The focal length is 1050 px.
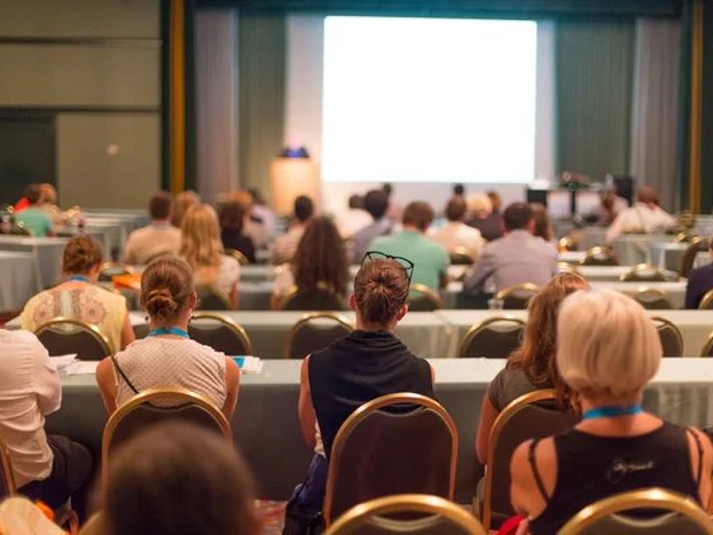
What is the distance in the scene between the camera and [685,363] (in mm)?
4206

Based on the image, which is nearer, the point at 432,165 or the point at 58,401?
the point at 58,401

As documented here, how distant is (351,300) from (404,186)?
1533 centimetres

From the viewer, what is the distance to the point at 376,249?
6.94 m

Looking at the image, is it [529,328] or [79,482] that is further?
[79,482]

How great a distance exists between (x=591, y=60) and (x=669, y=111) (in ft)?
5.73

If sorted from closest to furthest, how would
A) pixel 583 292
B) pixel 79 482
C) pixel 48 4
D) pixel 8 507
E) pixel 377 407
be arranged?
pixel 8 507
pixel 583 292
pixel 377 407
pixel 79 482
pixel 48 4

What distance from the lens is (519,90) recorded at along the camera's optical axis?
1893cm

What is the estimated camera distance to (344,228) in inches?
476

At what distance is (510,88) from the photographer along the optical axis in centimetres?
1884

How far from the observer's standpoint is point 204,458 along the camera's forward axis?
1171 mm

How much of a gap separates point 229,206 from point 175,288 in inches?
215

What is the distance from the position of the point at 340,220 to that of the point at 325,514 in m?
9.76

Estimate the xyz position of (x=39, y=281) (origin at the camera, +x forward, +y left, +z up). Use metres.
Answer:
(9.79, 2.94, -0.13)

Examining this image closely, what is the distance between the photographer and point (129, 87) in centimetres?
1812

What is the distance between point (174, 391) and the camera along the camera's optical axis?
2982mm

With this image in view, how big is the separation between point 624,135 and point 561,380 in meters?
17.3

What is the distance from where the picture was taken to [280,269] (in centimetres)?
689

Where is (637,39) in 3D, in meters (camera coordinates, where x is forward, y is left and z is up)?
(19.28, -5.15, 4.18)

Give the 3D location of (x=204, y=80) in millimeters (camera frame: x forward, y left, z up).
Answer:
(19004, 2746, 3361)

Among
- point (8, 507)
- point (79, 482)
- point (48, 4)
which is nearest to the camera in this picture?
point (8, 507)

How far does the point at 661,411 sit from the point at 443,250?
3.16m

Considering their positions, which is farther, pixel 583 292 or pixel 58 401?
pixel 58 401
